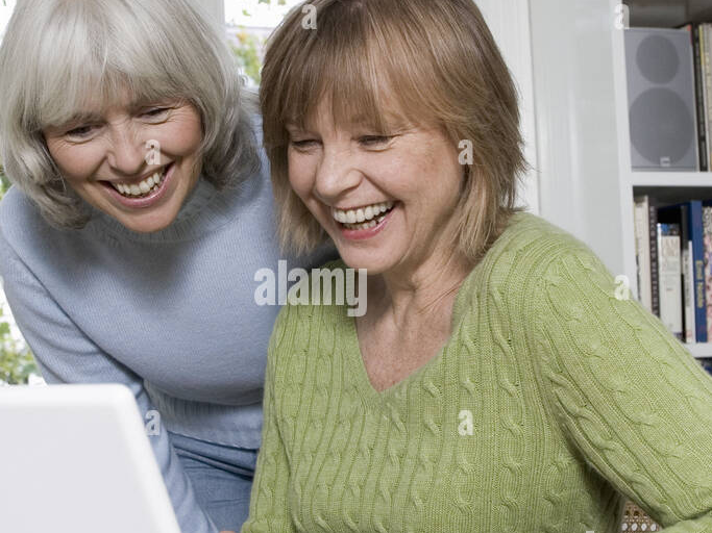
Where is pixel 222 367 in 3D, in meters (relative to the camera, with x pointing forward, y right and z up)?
(1.75, -0.19, -0.15)

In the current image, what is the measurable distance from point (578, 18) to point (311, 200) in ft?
5.37

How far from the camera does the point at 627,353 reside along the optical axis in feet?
3.60

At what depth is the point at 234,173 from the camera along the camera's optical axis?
1.67 m

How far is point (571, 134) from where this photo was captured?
9.38 ft

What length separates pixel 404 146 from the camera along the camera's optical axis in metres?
1.29

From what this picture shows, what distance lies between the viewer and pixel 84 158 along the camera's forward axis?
149 centimetres

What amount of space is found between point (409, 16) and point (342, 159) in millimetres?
161

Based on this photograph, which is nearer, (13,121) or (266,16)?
(13,121)

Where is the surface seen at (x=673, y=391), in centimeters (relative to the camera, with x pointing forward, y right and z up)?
(107, 27, -11)

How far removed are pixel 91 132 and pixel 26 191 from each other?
0.48 feet

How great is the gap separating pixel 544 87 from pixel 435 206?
66.5 inches

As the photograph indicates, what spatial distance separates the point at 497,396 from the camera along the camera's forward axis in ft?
4.06

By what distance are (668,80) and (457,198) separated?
1.58 m

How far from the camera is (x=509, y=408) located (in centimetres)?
123

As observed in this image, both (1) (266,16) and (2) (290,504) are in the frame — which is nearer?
(2) (290,504)

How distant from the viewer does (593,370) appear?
3.66ft

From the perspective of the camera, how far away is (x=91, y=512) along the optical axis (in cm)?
69

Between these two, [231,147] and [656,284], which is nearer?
[231,147]

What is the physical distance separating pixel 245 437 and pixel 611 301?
87 centimetres

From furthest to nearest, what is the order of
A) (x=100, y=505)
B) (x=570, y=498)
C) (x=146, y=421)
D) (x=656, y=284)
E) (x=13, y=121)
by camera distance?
(x=656, y=284), (x=146, y=421), (x=13, y=121), (x=570, y=498), (x=100, y=505)

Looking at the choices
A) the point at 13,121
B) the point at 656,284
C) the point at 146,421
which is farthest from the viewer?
the point at 656,284

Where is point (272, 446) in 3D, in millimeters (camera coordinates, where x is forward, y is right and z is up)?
(1468, -100, -216)
